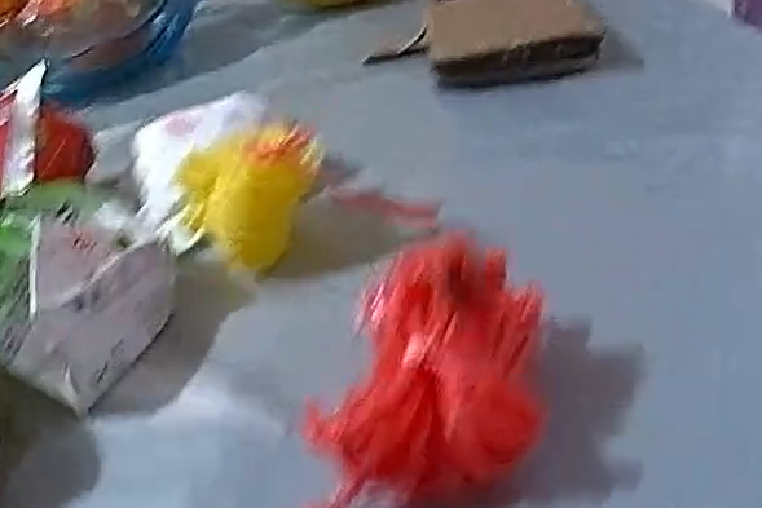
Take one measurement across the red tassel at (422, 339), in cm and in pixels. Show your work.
True size ~ 6.0 cm
Opposite edges: (422, 244), (422, 507)
Size in the image = 507 - 244 = 263 px
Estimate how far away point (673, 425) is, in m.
0.168
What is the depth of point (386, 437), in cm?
16.5
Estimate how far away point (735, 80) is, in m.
0.284
